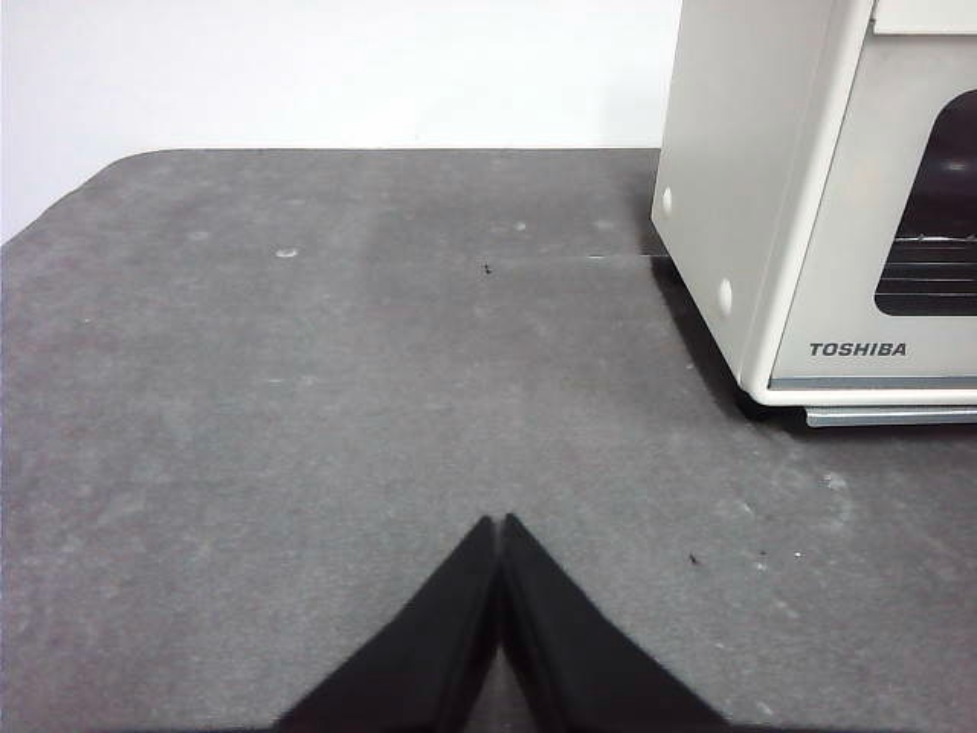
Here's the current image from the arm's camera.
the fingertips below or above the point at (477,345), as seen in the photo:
below
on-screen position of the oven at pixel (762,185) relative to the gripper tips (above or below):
above
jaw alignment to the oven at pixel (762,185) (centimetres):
10.5 right; 4.1 up
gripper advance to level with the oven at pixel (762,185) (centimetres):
18.6
